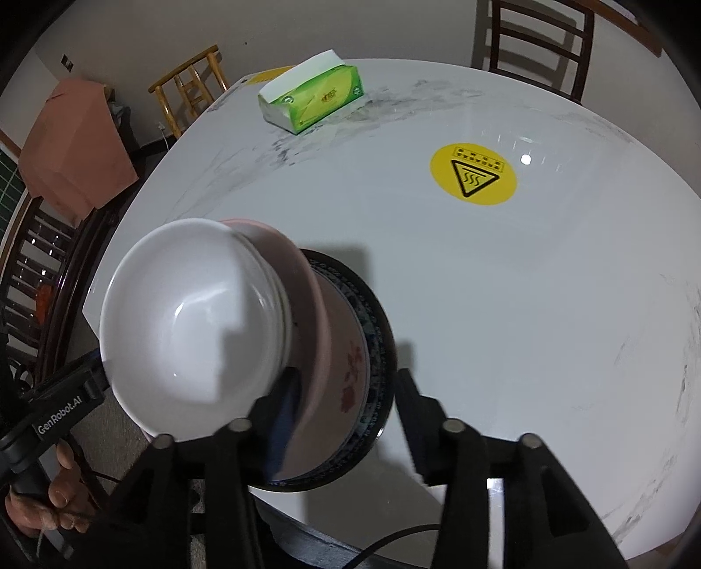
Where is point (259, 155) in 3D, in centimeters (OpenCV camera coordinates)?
(-12.4, -21.0, 32.8)

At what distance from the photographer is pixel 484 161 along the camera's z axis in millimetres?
245

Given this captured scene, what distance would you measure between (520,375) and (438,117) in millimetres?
325

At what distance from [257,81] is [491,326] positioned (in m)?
0.69

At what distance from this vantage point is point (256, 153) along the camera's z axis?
1.088ft

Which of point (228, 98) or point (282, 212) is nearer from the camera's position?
point (282, 212)

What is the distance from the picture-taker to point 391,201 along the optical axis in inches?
9.89

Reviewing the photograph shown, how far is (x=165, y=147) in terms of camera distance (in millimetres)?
1597

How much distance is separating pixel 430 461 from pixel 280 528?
26.3 centimetres

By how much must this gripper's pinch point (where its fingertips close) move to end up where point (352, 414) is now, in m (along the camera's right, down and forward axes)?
(0.003, 0.036, 0.034)

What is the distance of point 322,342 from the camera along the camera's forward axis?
11.3 centimetres

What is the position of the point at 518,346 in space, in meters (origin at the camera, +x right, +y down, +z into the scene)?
(0.139, 0.035, 0.183)

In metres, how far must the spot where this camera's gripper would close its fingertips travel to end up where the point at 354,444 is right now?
0.07

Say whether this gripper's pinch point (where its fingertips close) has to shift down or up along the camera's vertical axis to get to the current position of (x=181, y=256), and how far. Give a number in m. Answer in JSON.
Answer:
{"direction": "up", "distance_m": 0.062}

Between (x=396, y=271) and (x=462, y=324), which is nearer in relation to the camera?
(x=462, y=324)

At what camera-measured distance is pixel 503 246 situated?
211 millimetres

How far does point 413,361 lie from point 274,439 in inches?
5.78

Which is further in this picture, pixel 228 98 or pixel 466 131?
pixel 228 98

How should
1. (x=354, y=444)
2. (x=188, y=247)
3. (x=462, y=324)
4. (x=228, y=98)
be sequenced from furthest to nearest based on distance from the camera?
(x=228, y=98) > (x=462, y=324) > (x=354, y=444) > (x=188, y=247)

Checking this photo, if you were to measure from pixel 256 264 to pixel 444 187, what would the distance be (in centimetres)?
21.4

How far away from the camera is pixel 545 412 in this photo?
16.0cm

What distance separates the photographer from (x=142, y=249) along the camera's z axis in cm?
11.5

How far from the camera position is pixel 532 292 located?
19.2cm

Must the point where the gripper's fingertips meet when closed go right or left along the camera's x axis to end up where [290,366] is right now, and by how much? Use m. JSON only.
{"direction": "left", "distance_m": 0.025}

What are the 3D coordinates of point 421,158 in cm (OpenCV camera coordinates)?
(8.5, -16.3, 26.3)

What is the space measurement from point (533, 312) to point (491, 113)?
0.29 m

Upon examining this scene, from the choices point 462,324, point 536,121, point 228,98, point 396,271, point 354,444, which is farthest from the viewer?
point 228,98
